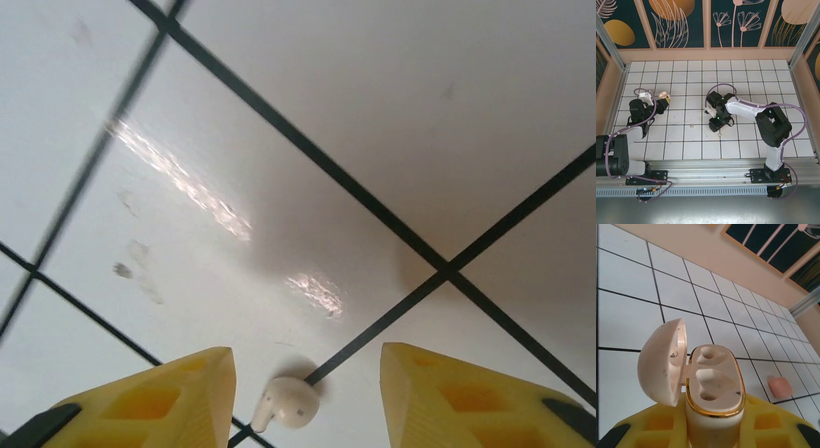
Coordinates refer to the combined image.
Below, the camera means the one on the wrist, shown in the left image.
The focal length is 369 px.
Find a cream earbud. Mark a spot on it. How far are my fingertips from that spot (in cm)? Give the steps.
Where the fingertips would meet: at (306, 363), depth ≈ 9.3 cm
Cream earbud: at (288, 406), depth ≈ 12.4 cm
Forward = object depth − fingertip depth = 12.4 − 9.3 = 3.1 cm
Right of the fingertips ≈ -0.5 cm
Down from the fingertips ≈ 2.6 cm
Total distance = √(forward² + right² + down²) = √(3.1² + (-0.5)² + 2.6²) = 4.1 cm
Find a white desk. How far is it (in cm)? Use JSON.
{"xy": [373, 112], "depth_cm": 9.2}
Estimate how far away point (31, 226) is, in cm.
12.4
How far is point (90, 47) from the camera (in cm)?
9.8
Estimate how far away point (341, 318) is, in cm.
11.7
